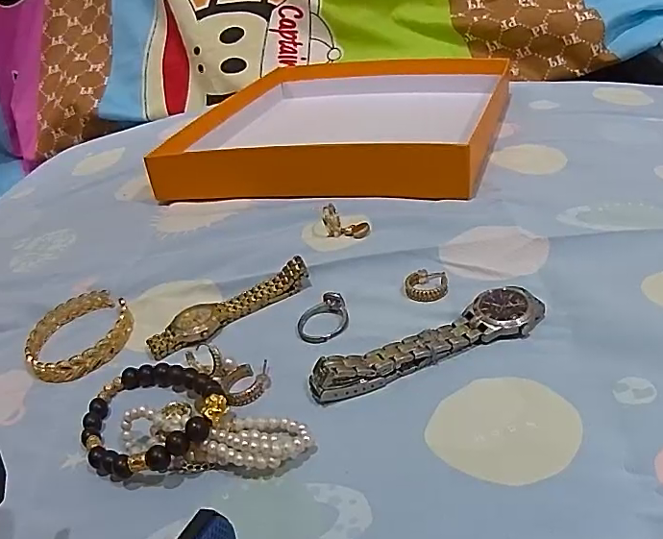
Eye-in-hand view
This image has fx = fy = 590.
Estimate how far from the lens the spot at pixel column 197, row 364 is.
About 231mm
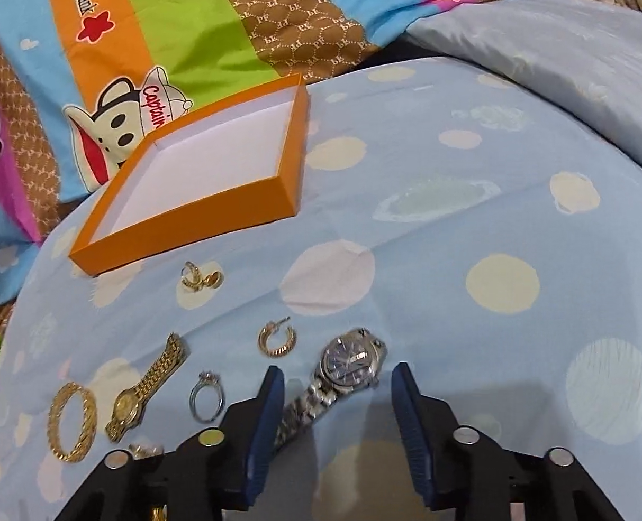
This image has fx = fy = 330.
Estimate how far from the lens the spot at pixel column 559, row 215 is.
About 144mm
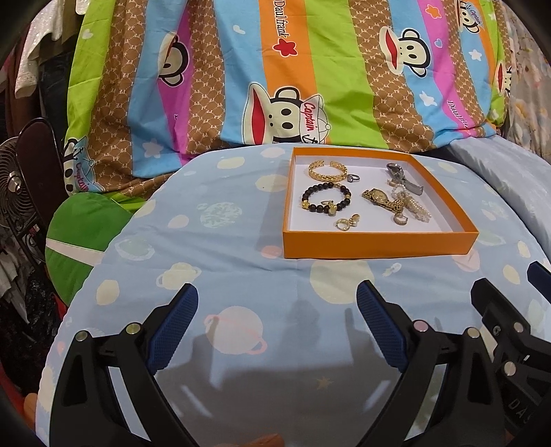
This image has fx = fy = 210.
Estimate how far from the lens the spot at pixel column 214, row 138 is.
About 480mm
